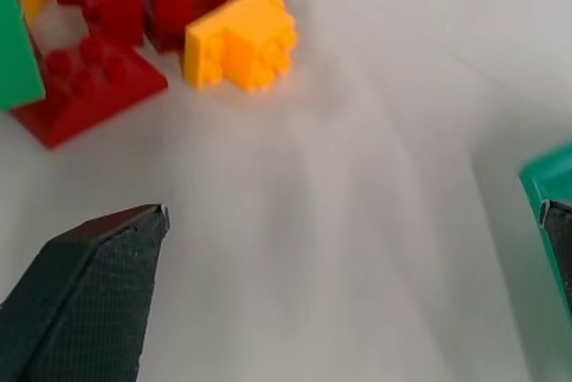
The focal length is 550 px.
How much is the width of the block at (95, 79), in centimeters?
3.4 cm
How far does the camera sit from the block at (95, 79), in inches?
8.9 in
